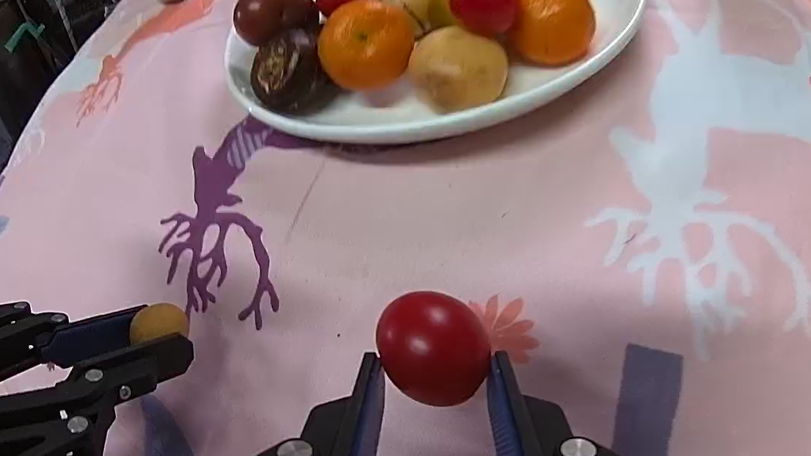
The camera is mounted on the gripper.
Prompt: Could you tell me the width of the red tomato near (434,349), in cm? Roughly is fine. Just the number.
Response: 3

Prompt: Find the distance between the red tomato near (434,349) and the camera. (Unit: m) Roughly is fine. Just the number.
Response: 0.11

